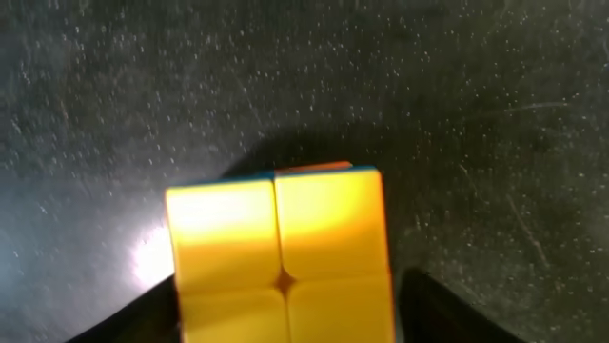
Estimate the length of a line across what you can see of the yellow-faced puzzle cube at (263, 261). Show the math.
Physical size ≈ 5.0 cm
Edge pixels: (175, 270), (386, 250)
Size in pixels = √((386 - 175)² + (270 - 250)²) = 212 px
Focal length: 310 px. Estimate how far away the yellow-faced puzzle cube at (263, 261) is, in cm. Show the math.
Distance from the camera = focal length × physical size / size in pixels = 310 × 5.0 / 212 = 7.3 cm
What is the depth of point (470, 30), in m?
0.123
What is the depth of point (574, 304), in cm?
12.6
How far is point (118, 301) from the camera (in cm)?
12.1
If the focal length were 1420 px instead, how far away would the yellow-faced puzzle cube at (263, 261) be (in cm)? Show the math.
Distance from the camera = focal length × physical size / size in pixels = 1420 × 5.0 / 212 = 33.5 cm
